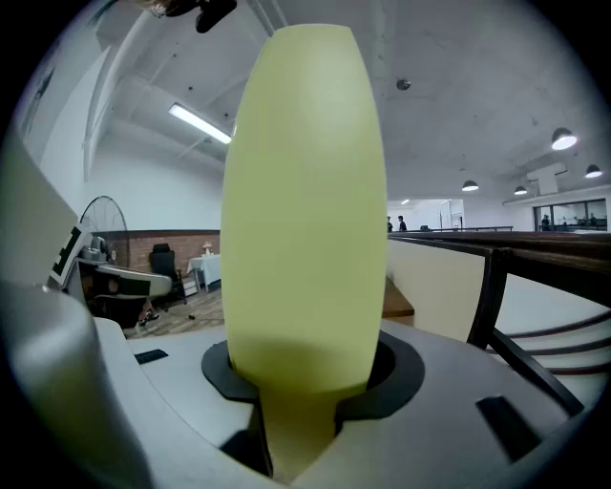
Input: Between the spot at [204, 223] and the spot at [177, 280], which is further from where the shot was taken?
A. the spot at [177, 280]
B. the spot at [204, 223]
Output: B.
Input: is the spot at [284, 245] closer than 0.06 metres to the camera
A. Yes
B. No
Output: A.
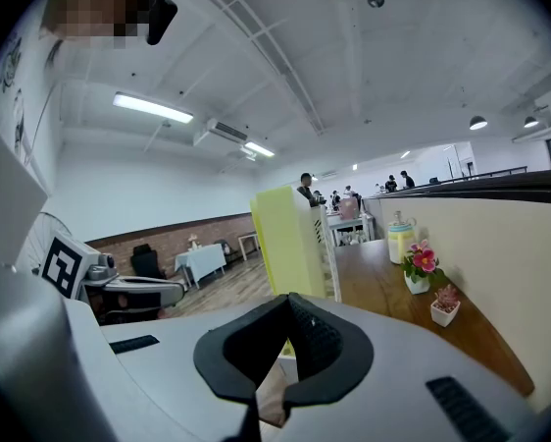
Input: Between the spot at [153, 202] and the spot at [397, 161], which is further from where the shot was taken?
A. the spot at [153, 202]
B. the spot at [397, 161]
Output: B.
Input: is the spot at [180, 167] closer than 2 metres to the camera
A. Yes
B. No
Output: B.
